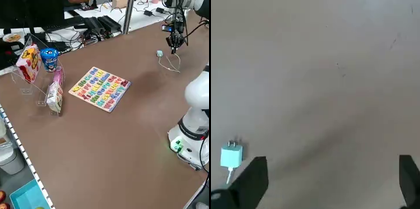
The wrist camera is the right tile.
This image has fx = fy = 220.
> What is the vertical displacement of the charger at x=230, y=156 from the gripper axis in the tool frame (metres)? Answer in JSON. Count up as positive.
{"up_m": -0.160}
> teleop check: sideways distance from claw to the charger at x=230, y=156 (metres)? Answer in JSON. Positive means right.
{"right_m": -0.256}
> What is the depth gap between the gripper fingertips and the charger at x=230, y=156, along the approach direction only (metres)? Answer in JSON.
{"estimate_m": 0.328}
